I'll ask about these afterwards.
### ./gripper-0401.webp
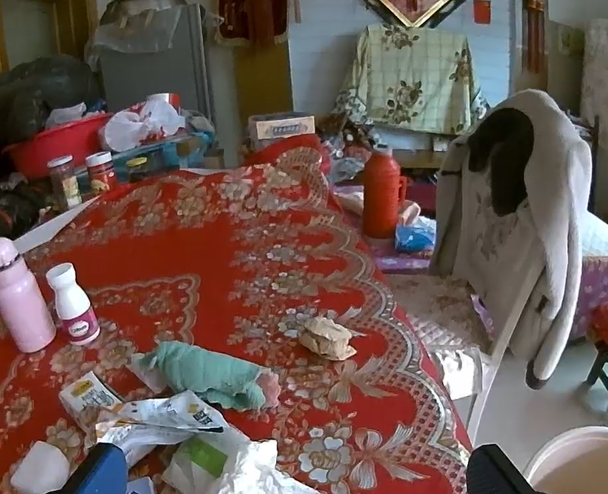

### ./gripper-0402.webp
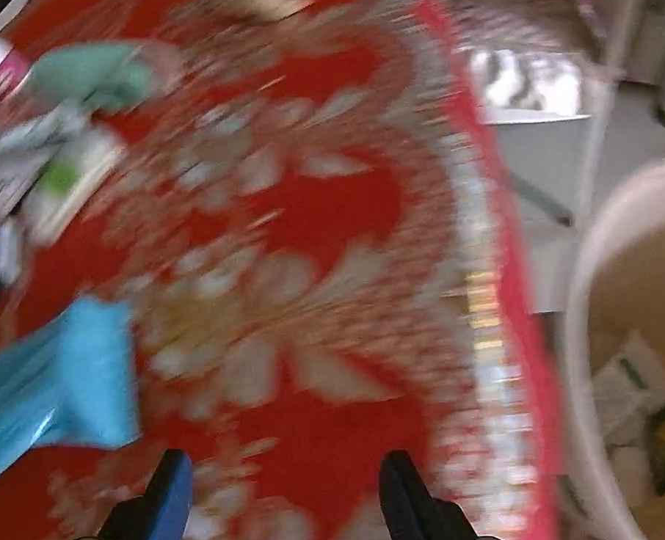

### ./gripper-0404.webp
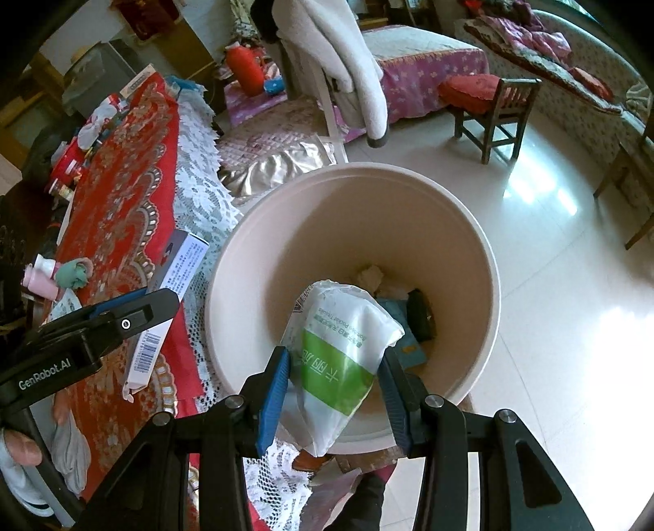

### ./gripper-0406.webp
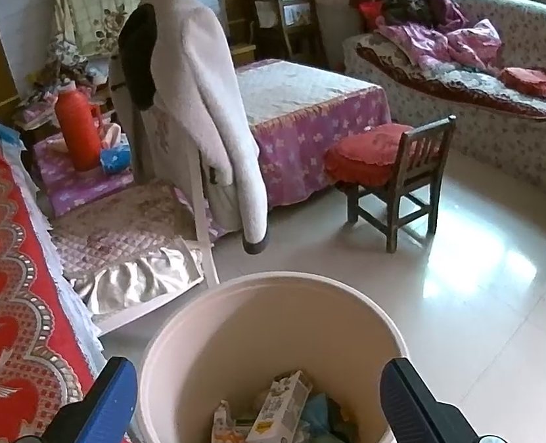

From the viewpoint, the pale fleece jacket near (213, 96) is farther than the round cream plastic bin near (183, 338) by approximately 276 mm.
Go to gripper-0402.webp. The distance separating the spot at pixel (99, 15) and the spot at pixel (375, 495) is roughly 576 mm.
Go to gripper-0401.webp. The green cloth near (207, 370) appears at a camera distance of 374 mm.
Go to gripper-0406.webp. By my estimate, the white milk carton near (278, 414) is 466 mm from the camera.
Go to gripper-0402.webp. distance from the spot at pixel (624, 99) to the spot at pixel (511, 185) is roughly 553 mm
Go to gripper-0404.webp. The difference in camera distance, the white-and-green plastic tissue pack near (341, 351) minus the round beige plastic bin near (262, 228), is -164 mm.
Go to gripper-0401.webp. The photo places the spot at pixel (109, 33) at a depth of 1692 mm.
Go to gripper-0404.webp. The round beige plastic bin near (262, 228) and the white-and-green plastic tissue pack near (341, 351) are 206 mm apart.
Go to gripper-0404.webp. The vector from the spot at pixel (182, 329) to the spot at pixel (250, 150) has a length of 690 mm.
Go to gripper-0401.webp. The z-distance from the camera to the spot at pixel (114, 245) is 801 mm.
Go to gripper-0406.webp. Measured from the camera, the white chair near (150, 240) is 944 mm away.
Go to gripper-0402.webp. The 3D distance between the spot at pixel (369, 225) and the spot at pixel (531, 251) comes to 892 mm.
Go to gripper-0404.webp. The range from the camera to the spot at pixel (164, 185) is 292 mm.
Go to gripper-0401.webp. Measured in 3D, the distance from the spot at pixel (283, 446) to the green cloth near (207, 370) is 103 mm.
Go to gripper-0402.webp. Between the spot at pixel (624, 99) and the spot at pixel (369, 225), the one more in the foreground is the spot at pixel (369, 225).
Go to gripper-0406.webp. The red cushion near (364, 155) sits 1398 mm from the camera.
